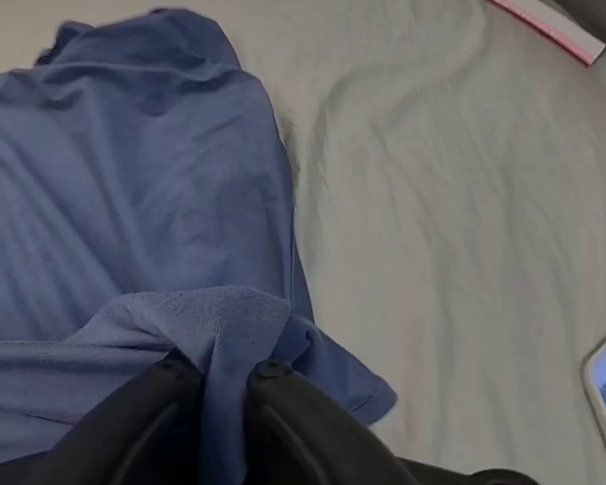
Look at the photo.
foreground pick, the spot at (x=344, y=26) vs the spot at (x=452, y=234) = The spot at (x=452, y=234).
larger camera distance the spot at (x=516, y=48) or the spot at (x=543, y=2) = The spot at (x=543, y=2).
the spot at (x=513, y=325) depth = 22.8 cm.
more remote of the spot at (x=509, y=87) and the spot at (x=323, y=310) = The spot at (x=509, y=87).
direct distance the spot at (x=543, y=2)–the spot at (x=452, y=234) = 65.7 cm.
